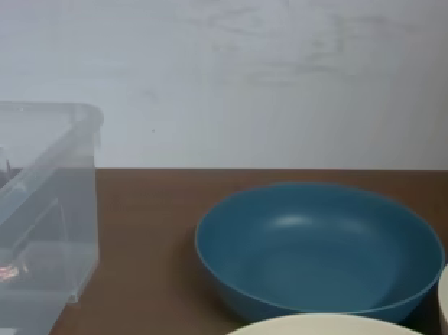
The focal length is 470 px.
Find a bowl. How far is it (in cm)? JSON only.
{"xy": [312, 247], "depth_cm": 45.0}
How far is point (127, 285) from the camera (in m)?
0.40
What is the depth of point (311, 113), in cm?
59.7
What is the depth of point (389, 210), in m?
0.43
